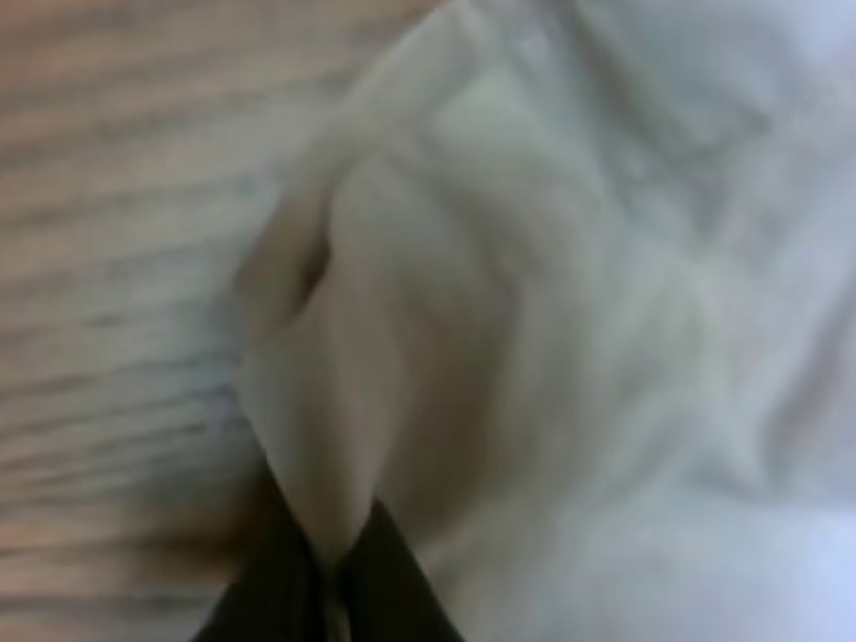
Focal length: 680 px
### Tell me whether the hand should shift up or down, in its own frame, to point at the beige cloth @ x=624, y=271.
Up.

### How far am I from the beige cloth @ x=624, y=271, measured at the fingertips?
60 millimetres.

